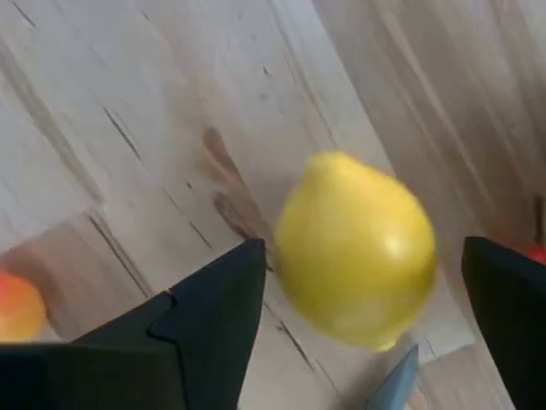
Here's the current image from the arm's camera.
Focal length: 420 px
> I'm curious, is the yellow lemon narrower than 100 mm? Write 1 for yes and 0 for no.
1
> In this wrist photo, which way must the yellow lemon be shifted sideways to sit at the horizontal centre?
Left
